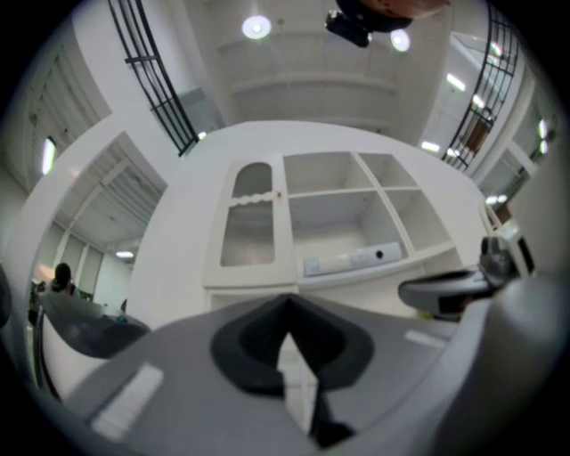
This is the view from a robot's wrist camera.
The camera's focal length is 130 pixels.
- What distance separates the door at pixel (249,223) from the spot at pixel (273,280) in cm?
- 22.1 cm
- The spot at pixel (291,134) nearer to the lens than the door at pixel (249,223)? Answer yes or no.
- No
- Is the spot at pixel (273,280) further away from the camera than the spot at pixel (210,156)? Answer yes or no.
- No
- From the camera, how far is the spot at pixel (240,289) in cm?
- 36.1 cm
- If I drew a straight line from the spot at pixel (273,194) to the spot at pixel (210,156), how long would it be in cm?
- 133.4 cm
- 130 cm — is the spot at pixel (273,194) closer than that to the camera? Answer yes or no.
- Yes
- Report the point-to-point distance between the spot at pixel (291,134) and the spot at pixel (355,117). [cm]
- 445.9 cm
